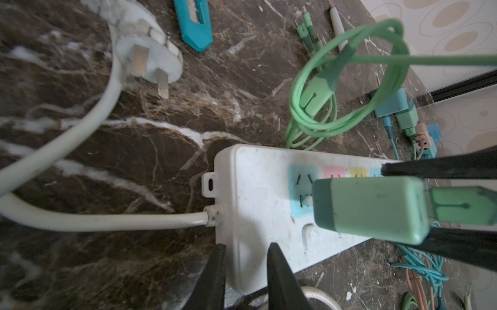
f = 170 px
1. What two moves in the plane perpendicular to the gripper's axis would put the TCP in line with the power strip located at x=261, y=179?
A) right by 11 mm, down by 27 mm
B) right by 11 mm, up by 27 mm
B
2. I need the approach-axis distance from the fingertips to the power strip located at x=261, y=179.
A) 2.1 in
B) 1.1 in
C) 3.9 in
B
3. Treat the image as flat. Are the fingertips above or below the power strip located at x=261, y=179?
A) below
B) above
A
